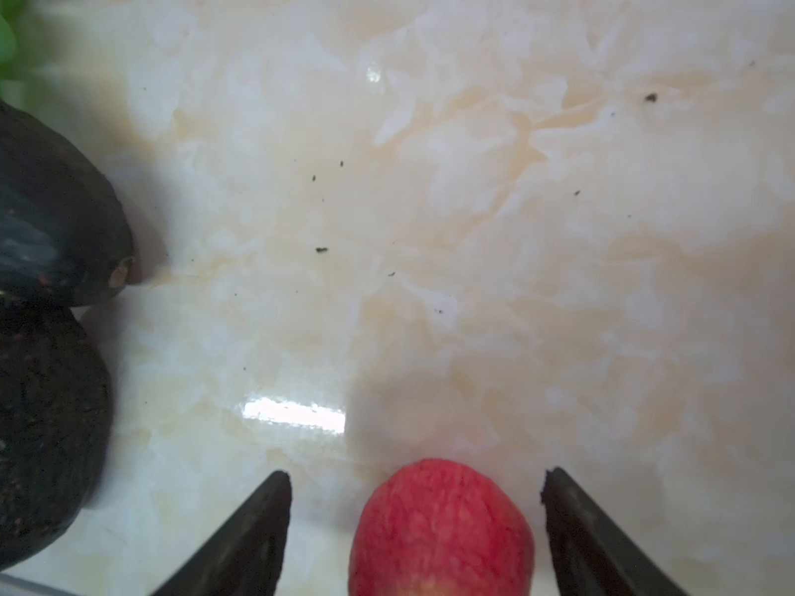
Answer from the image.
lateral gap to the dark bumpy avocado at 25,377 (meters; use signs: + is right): -0.12
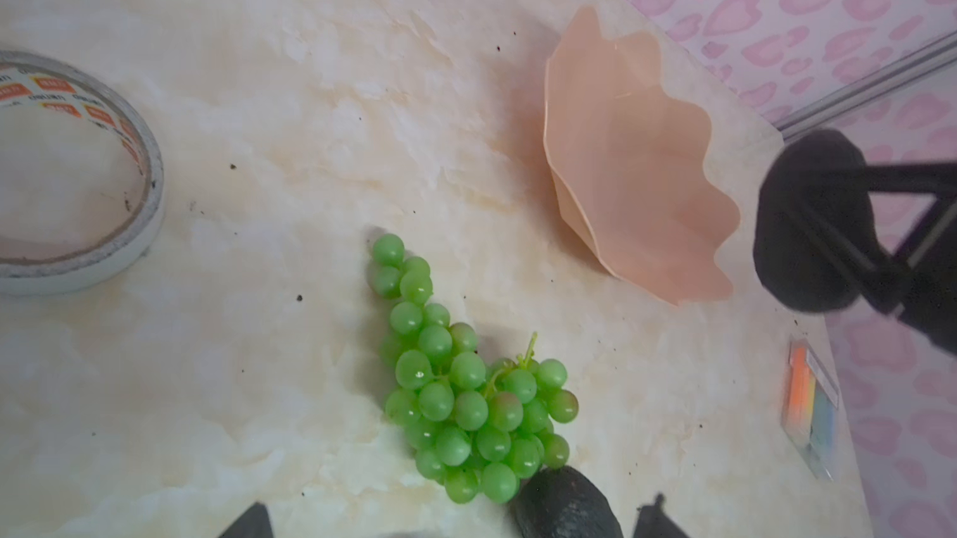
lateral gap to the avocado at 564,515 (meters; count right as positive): 0.06
